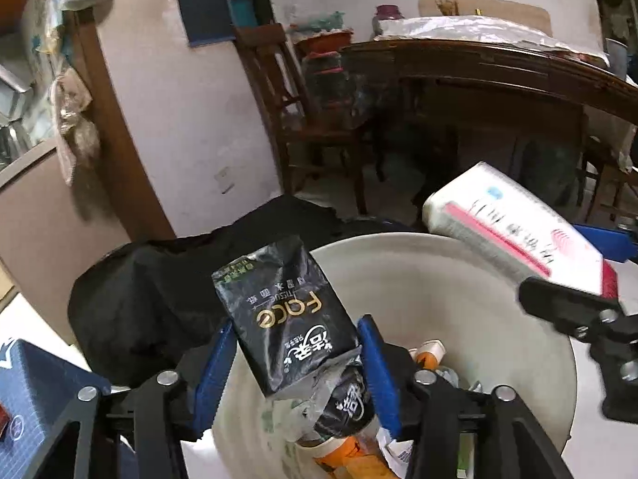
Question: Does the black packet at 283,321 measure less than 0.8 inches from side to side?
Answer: no

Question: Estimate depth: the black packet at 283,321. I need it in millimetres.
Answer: Estimated at 108 millimetres.

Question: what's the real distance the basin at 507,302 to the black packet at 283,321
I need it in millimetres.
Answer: That's roughly 197 millimetres.

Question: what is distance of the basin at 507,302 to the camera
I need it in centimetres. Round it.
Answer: Close to 19 centimetres.

